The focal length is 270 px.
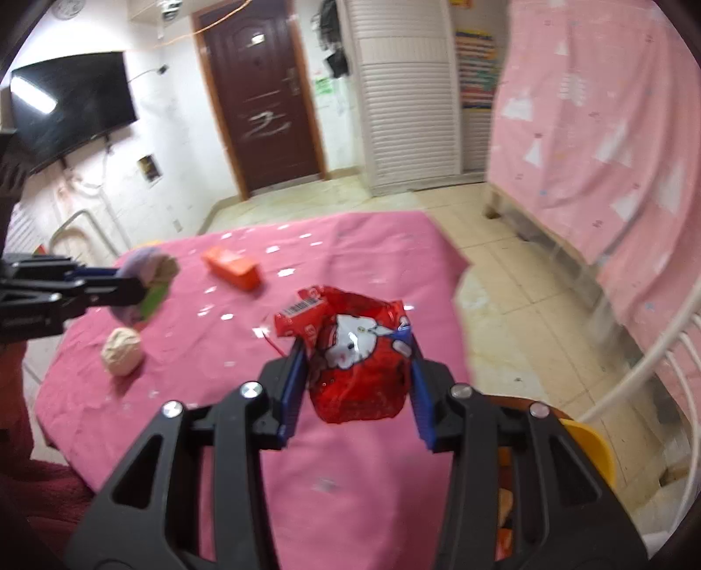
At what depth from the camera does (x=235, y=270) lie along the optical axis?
25.9 cm

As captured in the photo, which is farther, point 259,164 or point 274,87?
point 259,164

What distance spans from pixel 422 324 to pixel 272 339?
4.89 inches

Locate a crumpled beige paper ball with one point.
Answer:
[123,351]

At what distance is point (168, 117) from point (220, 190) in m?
0.977

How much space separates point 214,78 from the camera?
168.2 cm

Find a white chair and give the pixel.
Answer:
(649,364)

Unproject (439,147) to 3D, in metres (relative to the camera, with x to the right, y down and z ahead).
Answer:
(0.650, -1.000, 1.844)

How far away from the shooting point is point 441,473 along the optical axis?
12.1 cm

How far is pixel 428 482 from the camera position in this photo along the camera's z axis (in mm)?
118

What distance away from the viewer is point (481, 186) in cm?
200.3

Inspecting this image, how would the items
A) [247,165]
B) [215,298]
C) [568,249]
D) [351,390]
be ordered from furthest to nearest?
[247,165], [568,249], [215,298], [351,390]

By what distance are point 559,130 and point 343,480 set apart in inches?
56.19

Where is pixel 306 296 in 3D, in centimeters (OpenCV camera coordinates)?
(-2.2, 0.8, 11.7)

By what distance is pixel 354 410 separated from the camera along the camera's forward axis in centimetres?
9.0

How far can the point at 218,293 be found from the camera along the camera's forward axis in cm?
27.2

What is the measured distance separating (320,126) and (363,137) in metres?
0.690

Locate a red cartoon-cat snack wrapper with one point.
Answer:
[359,364]

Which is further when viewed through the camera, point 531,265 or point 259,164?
point 259,164

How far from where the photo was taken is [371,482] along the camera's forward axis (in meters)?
0.124
